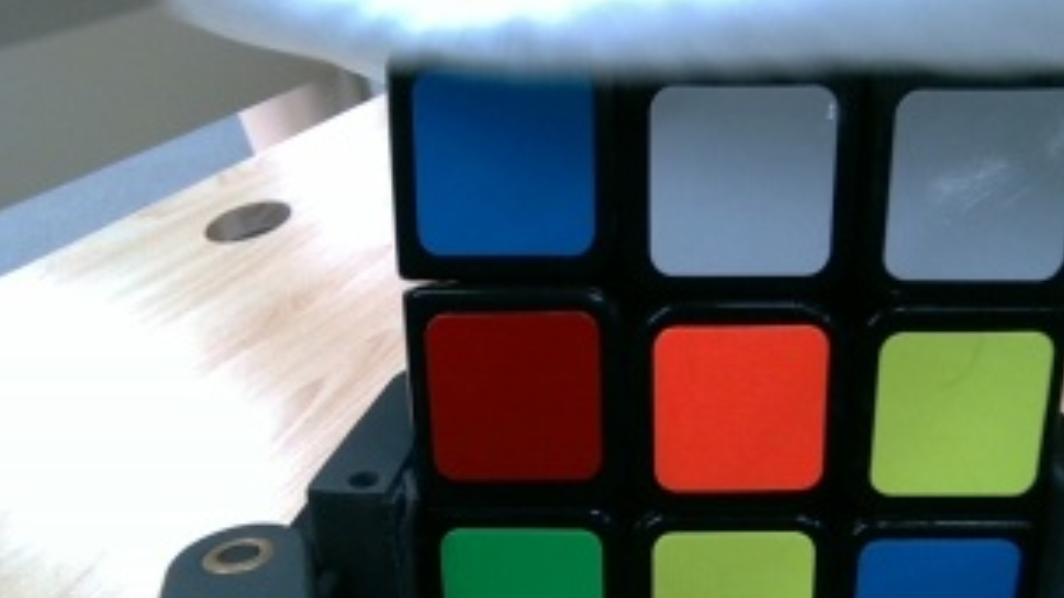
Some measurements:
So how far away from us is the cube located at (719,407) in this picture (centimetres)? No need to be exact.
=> 7
